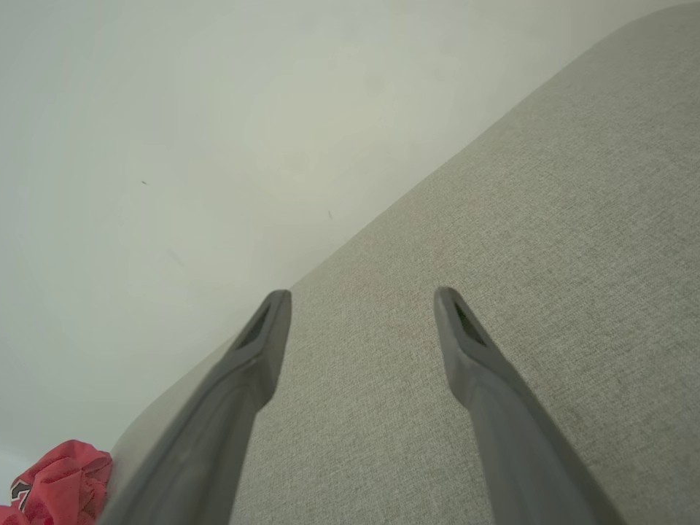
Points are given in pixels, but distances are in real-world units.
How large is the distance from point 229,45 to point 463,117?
347mm

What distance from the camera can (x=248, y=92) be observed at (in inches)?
21.36

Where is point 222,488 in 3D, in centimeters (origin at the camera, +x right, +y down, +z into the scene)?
(-2.4, 4.2, 6.5)

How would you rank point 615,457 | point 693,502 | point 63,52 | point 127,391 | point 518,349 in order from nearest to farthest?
point 693,502, point 615,457, point 518,349, point 63,52, point 127,391

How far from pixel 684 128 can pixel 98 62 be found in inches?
26.30

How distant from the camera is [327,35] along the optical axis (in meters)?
0.509

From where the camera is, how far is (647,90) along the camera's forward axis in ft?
0.832

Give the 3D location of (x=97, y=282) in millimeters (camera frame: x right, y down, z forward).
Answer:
(-473, 39, 694)

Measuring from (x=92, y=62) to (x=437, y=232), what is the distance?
21.48 inches

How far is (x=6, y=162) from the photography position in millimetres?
591

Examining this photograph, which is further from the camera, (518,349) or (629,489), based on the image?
(518,349)

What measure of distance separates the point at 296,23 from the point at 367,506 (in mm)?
560

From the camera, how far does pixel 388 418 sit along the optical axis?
212 millimetres

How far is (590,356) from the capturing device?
0.517 feet

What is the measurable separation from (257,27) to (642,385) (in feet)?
1.888

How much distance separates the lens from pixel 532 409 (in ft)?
0.212

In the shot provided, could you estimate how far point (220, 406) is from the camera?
0.237 ft

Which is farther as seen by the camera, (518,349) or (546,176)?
(546,176)

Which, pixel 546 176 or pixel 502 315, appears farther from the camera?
pixel 546 176

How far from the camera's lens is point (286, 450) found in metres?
0.256

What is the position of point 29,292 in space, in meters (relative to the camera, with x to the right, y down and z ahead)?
(-0.612, 0.057, 0.703)

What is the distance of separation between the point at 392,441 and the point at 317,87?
0.496m

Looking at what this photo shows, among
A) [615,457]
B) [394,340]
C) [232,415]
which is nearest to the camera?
[232,415]
